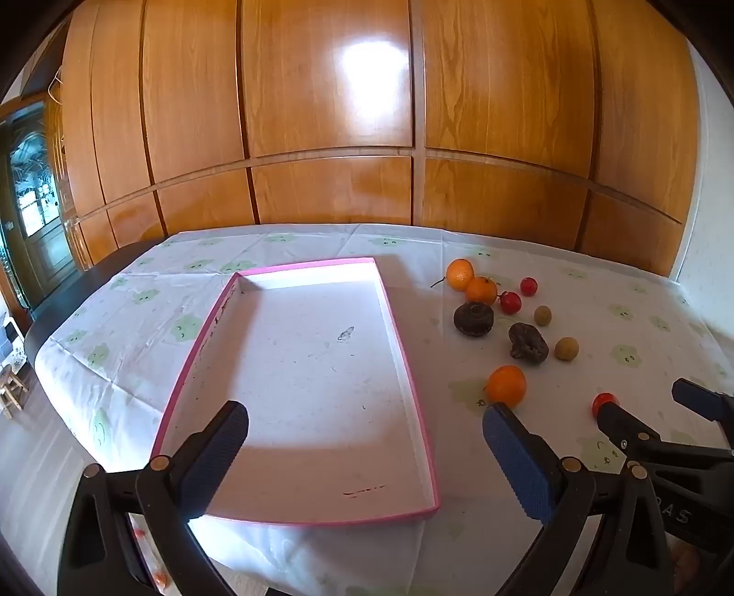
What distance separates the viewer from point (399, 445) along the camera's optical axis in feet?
0.597

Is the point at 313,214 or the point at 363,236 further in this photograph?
the point at 313,214

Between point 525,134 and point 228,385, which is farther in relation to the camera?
point 525,134

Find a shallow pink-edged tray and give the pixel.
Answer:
[413, 380]

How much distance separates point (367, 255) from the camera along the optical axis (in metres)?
0.427

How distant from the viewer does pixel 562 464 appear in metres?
0.060

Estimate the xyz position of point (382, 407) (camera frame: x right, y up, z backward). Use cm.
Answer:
(1.3, -6.8, -20.9)

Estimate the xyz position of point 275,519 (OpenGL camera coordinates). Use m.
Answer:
(-0.056, -0.125, -0.137)

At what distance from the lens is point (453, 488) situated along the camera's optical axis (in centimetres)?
15.5

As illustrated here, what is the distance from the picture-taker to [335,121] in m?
0.456

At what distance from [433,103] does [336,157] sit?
0.225m

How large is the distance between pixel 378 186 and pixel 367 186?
2.3 cm

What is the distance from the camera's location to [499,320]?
302 millimetres

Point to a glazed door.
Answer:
(34,192)

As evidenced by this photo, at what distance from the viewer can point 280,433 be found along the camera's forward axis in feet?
0.623

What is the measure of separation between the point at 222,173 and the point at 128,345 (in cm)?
48.4

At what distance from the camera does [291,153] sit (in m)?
0.514

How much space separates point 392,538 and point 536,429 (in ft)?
0.460

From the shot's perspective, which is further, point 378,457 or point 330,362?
point 330,362
